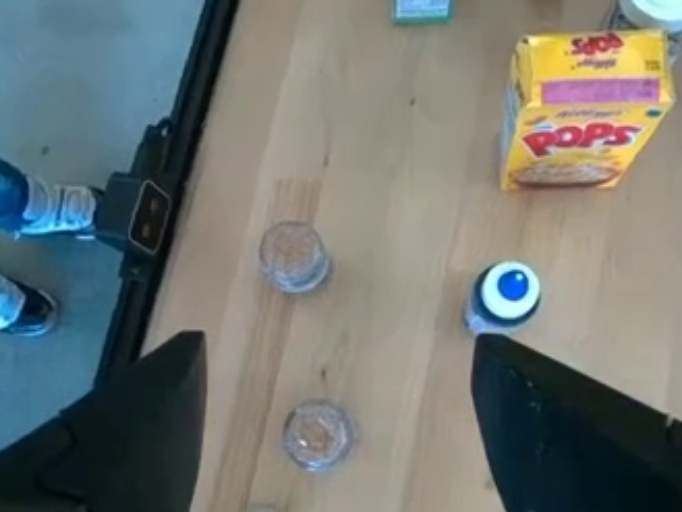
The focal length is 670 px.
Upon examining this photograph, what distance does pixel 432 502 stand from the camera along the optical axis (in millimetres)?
418

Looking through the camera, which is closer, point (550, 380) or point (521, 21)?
point (550, 380)

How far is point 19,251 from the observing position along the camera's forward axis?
1.374 metres

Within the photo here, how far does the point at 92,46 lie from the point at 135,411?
160.2 cm

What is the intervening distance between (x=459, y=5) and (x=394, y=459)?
32.2cm

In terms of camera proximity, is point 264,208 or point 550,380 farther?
point 264,208

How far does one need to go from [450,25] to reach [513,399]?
0.444 metres

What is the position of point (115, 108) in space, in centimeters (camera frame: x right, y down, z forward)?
(-50.3, -32.8, 145.2)

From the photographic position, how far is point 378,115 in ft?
1.580

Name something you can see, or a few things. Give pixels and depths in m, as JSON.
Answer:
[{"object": "blue-capped bottle", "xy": [506, 295], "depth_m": 0.345}, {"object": "cork-topped jar", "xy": [318, 434], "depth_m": 0.377}]

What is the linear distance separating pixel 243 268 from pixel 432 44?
0.692ft

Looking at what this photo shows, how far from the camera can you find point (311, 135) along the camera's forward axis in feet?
1.585

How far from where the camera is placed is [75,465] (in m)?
0.062

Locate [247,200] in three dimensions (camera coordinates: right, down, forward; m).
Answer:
(-0.067, -0.040, 0.476)

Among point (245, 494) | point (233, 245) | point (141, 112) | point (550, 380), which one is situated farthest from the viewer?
point (141, 112)

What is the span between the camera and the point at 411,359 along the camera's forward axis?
0.440 meters

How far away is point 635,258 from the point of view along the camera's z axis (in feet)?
1.451

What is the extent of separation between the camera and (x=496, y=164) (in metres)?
0.465
